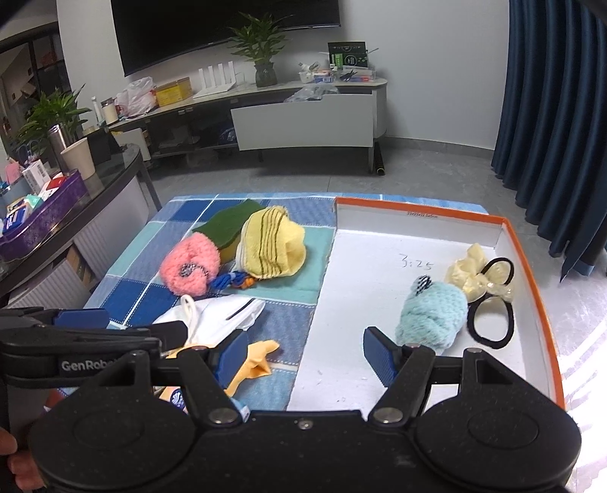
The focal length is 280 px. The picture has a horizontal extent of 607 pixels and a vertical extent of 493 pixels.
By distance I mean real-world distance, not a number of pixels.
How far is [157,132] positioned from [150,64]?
50.7 cm

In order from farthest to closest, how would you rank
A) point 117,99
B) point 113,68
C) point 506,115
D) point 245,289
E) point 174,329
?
point 113,68 > point 117,99 > point 506,115 > point 245,289 > point 174,329

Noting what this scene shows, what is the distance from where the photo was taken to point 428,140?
1.404 meters

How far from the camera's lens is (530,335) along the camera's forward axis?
20.4 cm

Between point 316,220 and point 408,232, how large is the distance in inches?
5.03

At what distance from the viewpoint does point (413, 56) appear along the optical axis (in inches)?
42.21

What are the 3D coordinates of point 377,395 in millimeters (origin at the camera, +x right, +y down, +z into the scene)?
(58, 105, 210)

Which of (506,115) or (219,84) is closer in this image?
(506,115)

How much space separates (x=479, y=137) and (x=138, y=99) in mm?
1944

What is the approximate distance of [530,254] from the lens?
2.651 feet

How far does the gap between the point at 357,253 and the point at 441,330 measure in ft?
0.542

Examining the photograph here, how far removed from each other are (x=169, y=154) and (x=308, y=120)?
82.6 cm

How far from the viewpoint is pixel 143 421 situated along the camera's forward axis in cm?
4.9

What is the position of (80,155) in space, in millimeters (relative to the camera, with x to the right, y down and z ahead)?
(-591, -290, 520)

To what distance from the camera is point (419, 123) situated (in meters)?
1.354

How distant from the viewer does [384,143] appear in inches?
58.95

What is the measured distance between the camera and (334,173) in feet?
4.251

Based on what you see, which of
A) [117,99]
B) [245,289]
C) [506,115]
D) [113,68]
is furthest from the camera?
[113,68]

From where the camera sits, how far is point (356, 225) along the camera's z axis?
354 mm

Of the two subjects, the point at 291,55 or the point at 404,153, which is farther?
the point at 404,153

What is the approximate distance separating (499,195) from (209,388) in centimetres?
144.8

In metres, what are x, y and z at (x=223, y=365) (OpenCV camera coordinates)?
(-0.032, 0.038, 0.100)

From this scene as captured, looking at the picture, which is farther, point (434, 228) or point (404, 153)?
point (404, 153)
